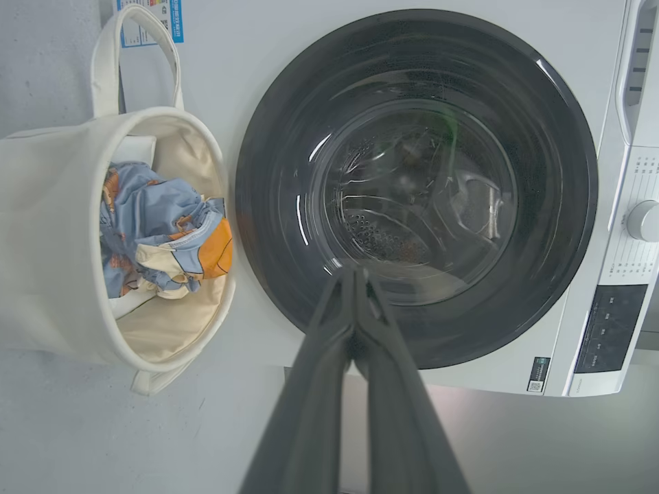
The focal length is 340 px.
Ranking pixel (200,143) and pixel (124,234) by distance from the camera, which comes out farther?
Pixel (200,143).

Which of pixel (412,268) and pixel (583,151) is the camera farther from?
Pixel (412,268).

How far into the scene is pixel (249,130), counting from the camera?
18.3 inches.

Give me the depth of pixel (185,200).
16.6 inches.

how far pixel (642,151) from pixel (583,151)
4.3 inches.

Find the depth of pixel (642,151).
16.4 inches.

